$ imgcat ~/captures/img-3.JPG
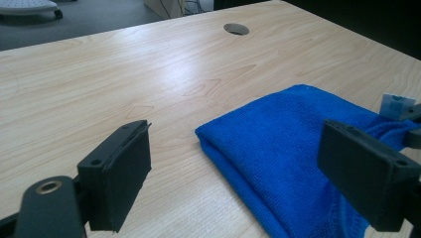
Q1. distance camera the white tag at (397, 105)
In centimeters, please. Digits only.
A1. 16.7

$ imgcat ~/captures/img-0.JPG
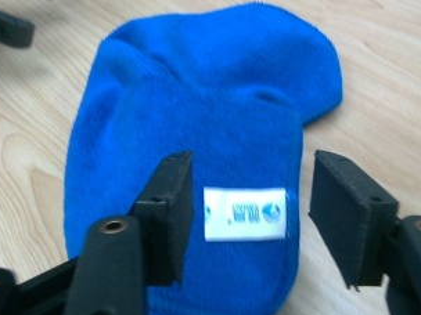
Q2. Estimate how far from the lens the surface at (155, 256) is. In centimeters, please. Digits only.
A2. 7.3

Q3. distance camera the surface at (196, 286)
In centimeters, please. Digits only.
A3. 11.8

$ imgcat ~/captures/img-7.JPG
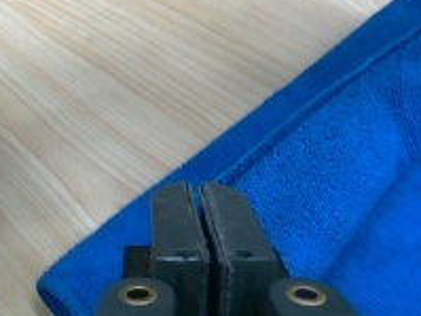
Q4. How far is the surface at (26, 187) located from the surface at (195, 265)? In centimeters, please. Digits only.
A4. 15.1

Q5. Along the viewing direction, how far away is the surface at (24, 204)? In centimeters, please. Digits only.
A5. 19.6

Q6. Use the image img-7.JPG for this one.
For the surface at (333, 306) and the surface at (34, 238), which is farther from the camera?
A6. surface at (34, 238)

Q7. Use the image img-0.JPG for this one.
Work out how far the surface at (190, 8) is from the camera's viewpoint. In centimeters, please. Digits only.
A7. 27.8

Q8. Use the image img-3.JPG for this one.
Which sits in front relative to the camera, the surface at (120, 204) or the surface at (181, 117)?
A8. surface at (120, 204)

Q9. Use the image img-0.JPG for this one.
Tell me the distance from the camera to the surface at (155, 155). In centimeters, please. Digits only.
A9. 13.4

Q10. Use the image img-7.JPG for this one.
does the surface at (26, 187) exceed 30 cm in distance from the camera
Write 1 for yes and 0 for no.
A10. 0

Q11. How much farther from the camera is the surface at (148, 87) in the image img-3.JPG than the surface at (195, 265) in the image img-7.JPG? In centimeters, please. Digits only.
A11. 18.3

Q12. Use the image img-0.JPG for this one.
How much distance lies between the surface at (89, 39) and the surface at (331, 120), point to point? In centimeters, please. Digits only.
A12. 22.1

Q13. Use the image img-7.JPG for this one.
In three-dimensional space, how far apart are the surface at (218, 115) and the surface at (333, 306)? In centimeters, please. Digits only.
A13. 18.2

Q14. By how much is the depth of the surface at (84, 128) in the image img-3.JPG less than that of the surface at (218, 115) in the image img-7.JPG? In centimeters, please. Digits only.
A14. 3.7

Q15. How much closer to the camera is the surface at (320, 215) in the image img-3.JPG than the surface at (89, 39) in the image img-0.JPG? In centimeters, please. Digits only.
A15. 11.6

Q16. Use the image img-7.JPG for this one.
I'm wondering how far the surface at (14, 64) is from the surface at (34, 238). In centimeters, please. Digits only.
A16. 12.8

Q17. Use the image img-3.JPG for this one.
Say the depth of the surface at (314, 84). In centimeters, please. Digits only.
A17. 30.8

